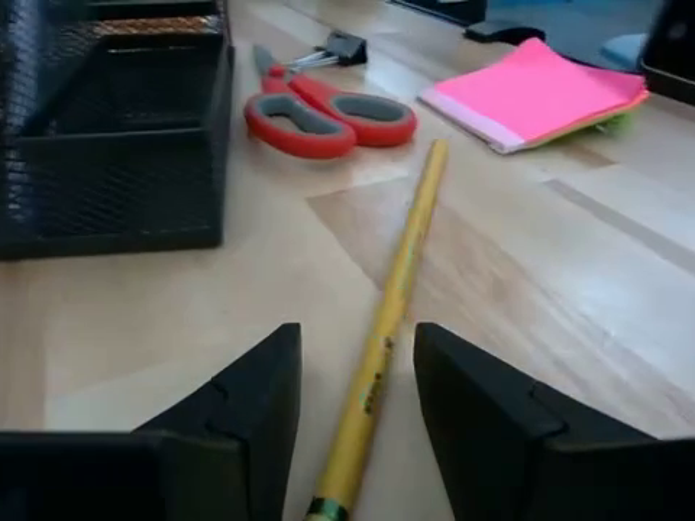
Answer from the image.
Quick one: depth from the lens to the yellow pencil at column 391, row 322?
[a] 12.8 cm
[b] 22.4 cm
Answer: [a] 12.8 cm
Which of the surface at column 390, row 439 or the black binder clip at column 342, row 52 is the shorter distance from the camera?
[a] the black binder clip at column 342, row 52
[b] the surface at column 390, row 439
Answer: [b] the surface at column 390, row 439
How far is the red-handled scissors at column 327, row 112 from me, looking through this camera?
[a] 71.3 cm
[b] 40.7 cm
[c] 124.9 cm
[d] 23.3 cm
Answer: [d] 23.3 cm
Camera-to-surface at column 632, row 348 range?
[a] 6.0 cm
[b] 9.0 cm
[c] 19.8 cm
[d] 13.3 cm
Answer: [d] 13.3 cm
